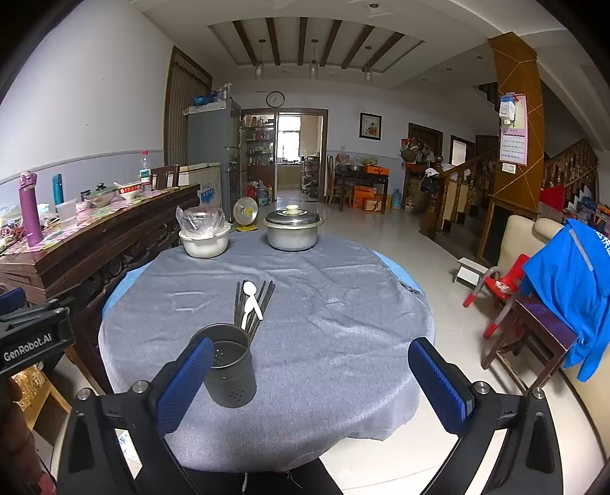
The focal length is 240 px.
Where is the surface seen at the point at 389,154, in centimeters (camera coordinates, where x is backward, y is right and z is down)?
(-454.5, 177.7, -255.3)

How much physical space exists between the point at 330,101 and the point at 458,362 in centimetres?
501.6

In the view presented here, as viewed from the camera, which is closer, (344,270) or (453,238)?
(344,270)

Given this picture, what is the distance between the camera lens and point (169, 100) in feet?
6.255

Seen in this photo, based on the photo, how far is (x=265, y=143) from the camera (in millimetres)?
4416

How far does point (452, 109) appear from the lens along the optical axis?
390.0cm

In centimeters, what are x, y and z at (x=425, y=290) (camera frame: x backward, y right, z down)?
(-178.0, 96.8, 18.0)

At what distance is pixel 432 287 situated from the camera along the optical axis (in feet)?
5.944

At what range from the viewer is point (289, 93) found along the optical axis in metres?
3.850

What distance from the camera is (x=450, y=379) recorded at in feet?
0.238

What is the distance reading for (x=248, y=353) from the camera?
0.271 m

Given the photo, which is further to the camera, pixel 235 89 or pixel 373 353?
pixel 235 89

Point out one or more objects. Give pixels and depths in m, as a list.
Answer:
- dark metal utensil holder [229, 366]: 0.245 m
- grey tablecloth [324, 305]: 0.531 m
- plastic bag [200, 222]: 0.672 m
- lidded metal pot [292, 229]: 0.745 m

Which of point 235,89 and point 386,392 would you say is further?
point 235,89

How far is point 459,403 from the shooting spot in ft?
0.198

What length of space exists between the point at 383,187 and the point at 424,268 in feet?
9.046

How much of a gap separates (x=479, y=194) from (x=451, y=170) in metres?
0.693

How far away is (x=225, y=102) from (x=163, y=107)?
0.876 m
